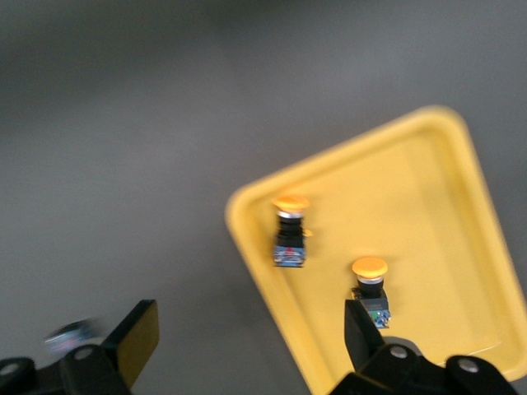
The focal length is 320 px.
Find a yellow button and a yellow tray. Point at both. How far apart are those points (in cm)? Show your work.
Yellow button: at (368, 267), depth ~ 35.9 cm
Yellow tray: at (398, 193), depth ~ 36.4 cm
Difference in the image plane ~ 9.0 cm
Depth difference = 36.4 - 35.9 = 0.5 cm
Straight-line distance = sqrt(difference in the image plane**2 + depth difference**2) = sqrt(9.0**2 + 0.5**2) = 9.0 cm
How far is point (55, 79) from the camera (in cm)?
36.9
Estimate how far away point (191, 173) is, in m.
0.379
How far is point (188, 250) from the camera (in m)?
0.400
